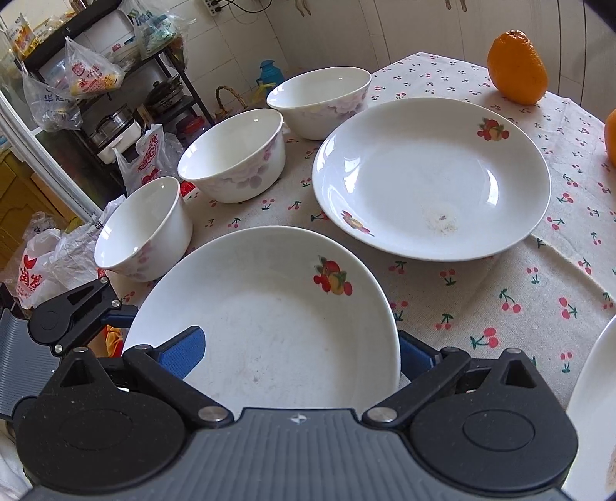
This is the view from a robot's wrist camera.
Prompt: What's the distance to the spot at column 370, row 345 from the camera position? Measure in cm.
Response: 12.6

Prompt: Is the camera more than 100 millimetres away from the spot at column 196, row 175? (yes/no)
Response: yes

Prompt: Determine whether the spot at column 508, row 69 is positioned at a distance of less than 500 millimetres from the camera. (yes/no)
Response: yes

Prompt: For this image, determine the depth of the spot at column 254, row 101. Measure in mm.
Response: 1187

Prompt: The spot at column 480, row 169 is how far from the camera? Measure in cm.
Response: 19.7

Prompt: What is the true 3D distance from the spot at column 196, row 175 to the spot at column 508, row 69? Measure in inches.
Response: 14.5

